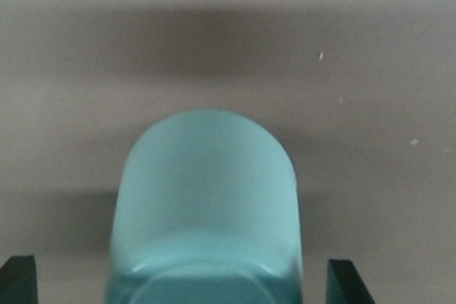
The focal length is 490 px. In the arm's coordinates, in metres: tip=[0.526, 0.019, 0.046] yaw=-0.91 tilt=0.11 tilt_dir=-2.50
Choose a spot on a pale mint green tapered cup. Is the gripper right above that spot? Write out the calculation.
Pale mint green tapered cup: pixel (204, 293)
Spot straight below the gripper: (187, 271)
Error right in the picture ≈ 0.007 m
Error up in the picture ≈ 0.016 m (measured parallel to the ground, though from here the point appears below the landing spot)
Picture right, in the arm's axes = (cos(yaw), sin(yaw)) = (cos(-0.91), sin(-0.91)) = (0.614, -0.790)
Picture up, in the arm's axes = (-sin(yaw), cos(yaw)) = (0.790, 0.614)
Move = error right * picture right + error up * picture up = 0.007 * (0.614, -0.790) + 0.016 * (0.790, 0.614) = (0.017, 0.004) m
New position = tip + move = (0.526, 0.019) + (0.017, 0.004) = (0.543, 0.023) m
Distance to move = sqrt(0.017^2 + 0.004^2) = 0.017 m
Lined up (within 0.02 m)? 0.017 < 0.02, so yes
